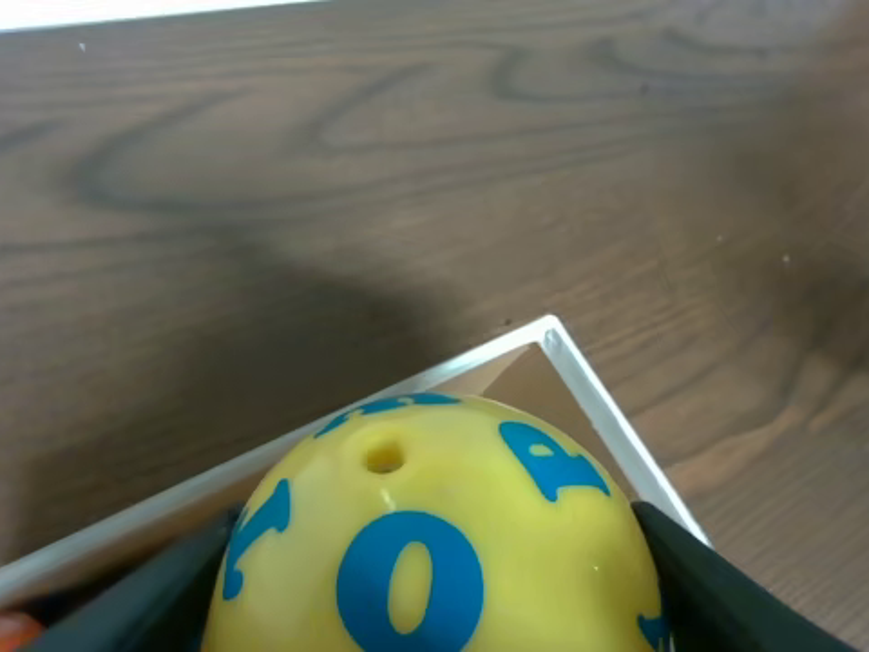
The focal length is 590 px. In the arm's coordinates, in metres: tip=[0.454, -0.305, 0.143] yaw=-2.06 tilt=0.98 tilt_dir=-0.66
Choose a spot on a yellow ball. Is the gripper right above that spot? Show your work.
Yellow ball: pixel (435, 546)
Where the gripper would land: (426, 535)
Error right in the picture ≈ -0.006 m
Error up in the picture ≈ -0.006 m
Picture right, in the arm's axes = (cos(yaw), sin(yaw)) = (cos(-2.06), sin(-2.06)) = (-0.470, -0.883)
Picture up, in the arm's axes = (-sin(yaw), cos(yaw)) = (0.883, -0.470)
Move = error right × picture right + error up × picture up = -0.006 × (-0.470, -0.883) + (-0.006) × (0.883, -0.470) = (-0.002, 0.008) m
New position = tip + move = (0.454, -0.305) + (-0.002, 0.008) = (0.452, -0.297) m
Distance to move = √((-0.002)² + 0.008²) = 0.008 m
Lined up (within 0.02 m)? 0.008 < 0.02, so yes
